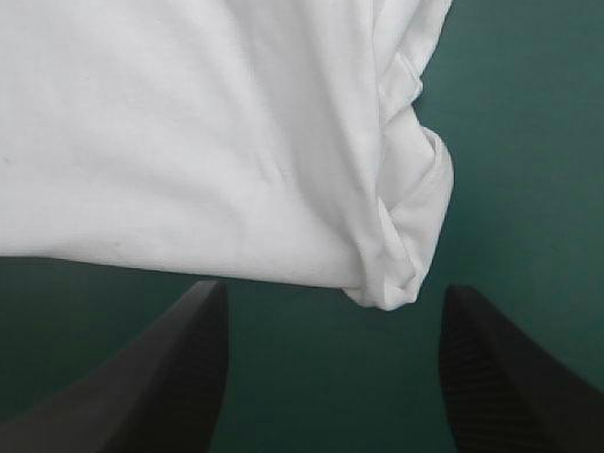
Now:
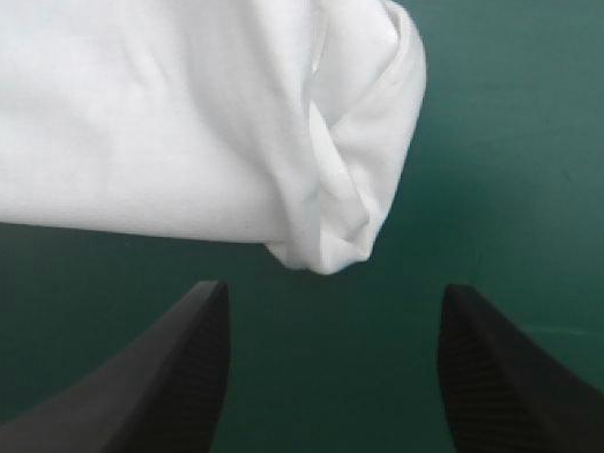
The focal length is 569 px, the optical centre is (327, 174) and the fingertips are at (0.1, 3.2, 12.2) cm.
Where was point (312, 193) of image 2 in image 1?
[379, 254]
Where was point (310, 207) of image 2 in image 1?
[378, 263]
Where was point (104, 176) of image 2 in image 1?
[241, 241]
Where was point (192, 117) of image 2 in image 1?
[300, 203]
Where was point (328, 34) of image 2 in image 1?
[388, 151]
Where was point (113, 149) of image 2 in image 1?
[248, 224]
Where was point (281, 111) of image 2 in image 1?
[361, 202]
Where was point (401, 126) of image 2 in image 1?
[436, 212]
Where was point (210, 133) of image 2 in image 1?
[313, 214]
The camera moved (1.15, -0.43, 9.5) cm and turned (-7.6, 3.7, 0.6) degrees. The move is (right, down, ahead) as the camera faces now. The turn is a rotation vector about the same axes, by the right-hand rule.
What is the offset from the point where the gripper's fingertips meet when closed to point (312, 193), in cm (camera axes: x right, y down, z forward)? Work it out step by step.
In image 1: (379, 254)
Lens distortion: small
Without the rotation = (379, 254) rotated by (7.6, -3.7, -0.6) degrees = (342, 177)
Disparity in x = 342 - 312 = 30 px
Pixels from centre = 342 - 327 = 15 px
Depth = (focal length * move right - pixels from centre * move ahead) / disparity = (569 * 1.15 - 15 * 9.5) / 30 = (654.35 - 142.5) / 30 = 511.85 / 30 = 17.1 cm
Right of the camera = (x - centre x) * depth / focal length = (312 - 327) * 17.1 / 569 = -0.5 cm
Down from the camera = (y - centre y) * depth / focal length = (193 - 174) * 17.1 / 569 = 0.6 cm
From the fingertips = (right, down, depth) - fingertips = (-0.5, 0.6, 17.1) - (0.1, 3.2, 12.2) = (-0.6, -2.6, 4.9) cm
If I closed now, would that point be between the fingertips? no
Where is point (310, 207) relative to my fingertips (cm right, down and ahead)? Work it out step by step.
In image 1: (378, 263)
Lens distortion: small
Without the rotation = (378, 263) rotated by (7.6, -3.7, -0.6) degrees = (341, 186)
Disparity in x = 341 - 310 = 31 px
Pixels from centre = 341 - 327 = 14 px
Depth = (focal length * move right - pixels from centre * move ahead) / disparity = (569 * 1.15 - 14 * 9.5) / 31 = (654.35 - 133) / 31 = 521.35 / 31 = 16.8 cm
Right of the camera = (x - centre x) * depth / focal length = (310 - 327) * 16.8 / 569 = -0.5 cm
Down from the camera = (y - centre y) * depth / focal length = (207 - 174) * 16.8 / 569 = 1.0 cm
From the fingertips = (right, down, depth) - fingertips = (-0.5, 1.0, 16.8) - (0.1, 3.2, 12.2) = (-0.6, -2.2, 4.6) cm
If I closed now, would that point be between the fingertips? no
